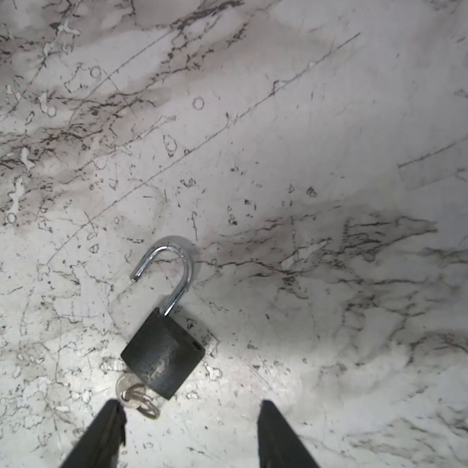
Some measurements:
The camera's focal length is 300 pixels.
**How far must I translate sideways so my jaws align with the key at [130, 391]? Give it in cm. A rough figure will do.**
Left: 3 cm.

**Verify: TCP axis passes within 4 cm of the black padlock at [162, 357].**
Yep.

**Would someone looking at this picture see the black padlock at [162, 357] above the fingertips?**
Yep.

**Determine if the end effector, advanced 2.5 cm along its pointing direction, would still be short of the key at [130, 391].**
Yep.

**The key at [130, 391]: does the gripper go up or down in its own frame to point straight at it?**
Down.

